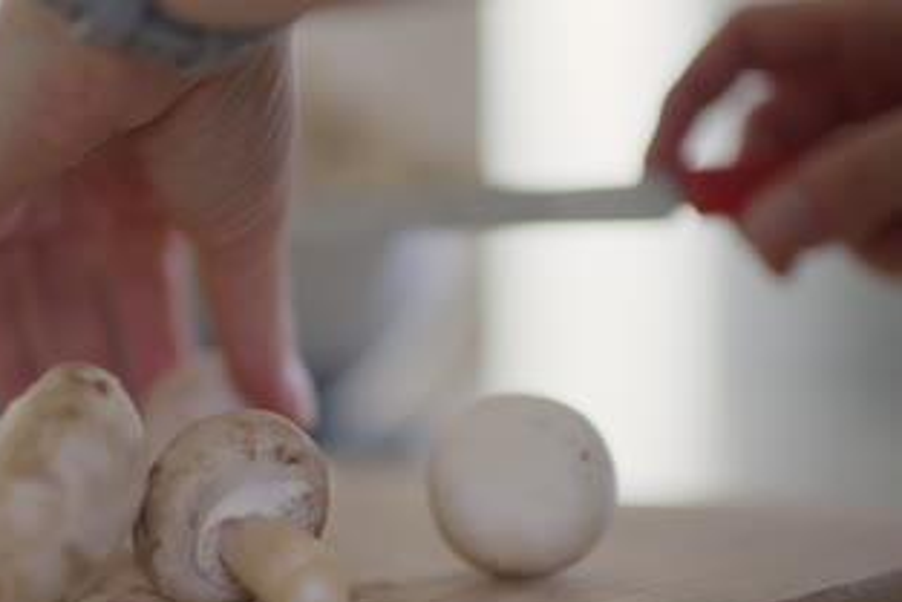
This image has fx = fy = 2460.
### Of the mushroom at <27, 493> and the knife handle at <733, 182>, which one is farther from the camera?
the knife handle

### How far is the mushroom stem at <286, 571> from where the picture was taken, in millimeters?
489 millimeters

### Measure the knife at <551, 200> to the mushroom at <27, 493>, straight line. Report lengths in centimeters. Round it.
26 centimeters

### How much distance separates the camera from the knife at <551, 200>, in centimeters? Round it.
69 centimeters

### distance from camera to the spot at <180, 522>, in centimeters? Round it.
51 centimeters

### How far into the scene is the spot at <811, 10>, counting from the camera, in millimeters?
730 millimeters

